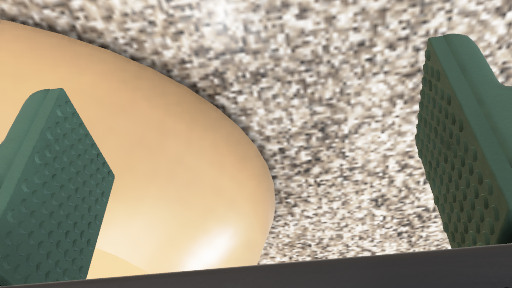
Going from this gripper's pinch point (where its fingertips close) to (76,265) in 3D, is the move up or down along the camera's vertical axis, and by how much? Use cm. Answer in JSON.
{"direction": "down", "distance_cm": 3.9}

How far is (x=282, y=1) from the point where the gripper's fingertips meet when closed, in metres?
0.131

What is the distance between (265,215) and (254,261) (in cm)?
3.8

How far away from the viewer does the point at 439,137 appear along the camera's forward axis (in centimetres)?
10.9

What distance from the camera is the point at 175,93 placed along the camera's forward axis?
0.269 metres

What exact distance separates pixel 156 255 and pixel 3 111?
10.9cm

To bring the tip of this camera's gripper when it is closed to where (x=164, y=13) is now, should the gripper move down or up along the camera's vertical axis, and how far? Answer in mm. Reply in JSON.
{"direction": "up", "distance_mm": 63}

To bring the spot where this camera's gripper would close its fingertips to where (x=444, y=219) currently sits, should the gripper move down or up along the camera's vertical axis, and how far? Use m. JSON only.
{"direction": "down", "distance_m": 0.027}

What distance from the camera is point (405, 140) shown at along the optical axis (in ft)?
1.040

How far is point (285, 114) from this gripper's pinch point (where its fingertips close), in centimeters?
17.0

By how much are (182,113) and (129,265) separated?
0.090 metres

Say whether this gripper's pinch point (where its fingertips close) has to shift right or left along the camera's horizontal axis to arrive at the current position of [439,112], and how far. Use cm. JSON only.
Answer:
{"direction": "right", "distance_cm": 4.5}

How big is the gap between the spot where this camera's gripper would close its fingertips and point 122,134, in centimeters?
13.1

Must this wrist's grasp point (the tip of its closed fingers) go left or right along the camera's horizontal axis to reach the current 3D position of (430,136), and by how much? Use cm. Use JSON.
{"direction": "right", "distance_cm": 4.8}

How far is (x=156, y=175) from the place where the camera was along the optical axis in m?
0.252

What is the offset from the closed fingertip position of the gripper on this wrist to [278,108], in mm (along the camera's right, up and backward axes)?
(16, 15, -165)

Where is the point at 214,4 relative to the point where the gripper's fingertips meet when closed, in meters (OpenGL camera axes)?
(-0.020, 0.066, -0.112)

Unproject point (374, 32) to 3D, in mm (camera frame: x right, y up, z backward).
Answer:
(66, 62, -256)

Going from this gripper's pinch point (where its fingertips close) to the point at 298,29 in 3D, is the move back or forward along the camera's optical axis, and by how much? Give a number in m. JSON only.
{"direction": "forward", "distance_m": 0.123}

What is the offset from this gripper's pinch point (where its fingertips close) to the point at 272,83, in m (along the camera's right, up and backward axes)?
(0.012, 0.029, -0.150)
